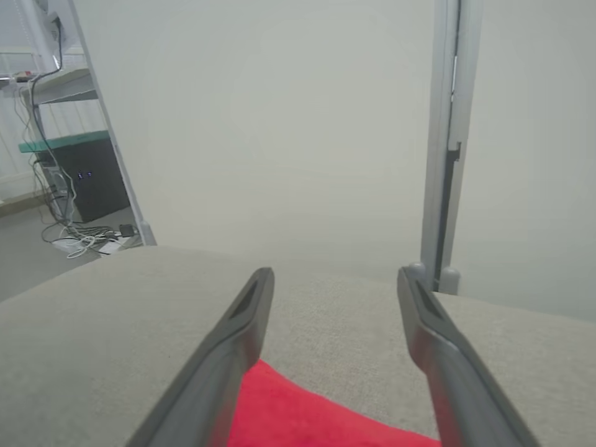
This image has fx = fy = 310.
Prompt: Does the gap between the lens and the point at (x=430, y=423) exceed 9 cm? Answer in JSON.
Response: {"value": true}

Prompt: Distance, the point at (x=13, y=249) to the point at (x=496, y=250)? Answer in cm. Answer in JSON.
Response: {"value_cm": 268.8}

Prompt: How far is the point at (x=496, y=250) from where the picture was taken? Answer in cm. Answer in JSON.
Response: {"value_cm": 56.4}

